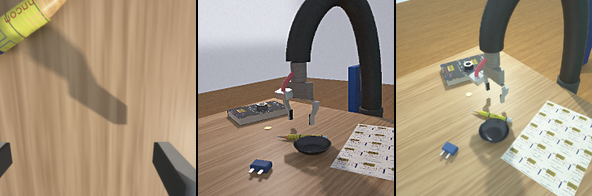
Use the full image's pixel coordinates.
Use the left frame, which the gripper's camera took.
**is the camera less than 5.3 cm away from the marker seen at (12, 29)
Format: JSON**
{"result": false}

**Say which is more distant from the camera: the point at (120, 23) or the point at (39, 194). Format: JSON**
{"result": "point at (39, 194)"}

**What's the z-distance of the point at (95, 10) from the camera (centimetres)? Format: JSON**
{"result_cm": 10.6}

